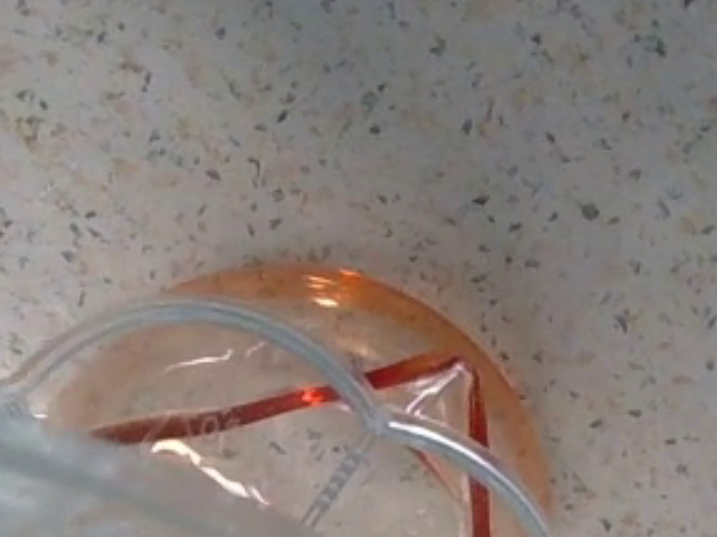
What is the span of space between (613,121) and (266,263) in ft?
0.257

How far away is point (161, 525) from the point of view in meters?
0.206

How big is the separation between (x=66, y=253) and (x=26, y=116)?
0.029m

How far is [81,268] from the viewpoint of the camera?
0.212m

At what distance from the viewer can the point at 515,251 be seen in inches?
8.00

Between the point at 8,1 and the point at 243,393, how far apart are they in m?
0.093

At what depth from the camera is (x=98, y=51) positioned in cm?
20.9

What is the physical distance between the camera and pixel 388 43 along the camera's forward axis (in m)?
0.204

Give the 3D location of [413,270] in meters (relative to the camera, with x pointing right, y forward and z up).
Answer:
(0.012, 0.205, -0.001)

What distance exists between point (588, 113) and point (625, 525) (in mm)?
88

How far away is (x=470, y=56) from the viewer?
20.2 centimetres

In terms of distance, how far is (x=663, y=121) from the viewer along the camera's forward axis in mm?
199

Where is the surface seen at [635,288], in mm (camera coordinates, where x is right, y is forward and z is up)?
(59, 201, -4)

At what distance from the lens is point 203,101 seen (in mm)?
208

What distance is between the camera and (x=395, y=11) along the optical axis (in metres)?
0.203

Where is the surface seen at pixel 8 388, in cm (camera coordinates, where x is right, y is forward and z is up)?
(-7.2, 21.4, -2.5)

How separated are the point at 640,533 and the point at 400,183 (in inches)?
3.57

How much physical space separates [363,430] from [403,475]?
0.013 metres
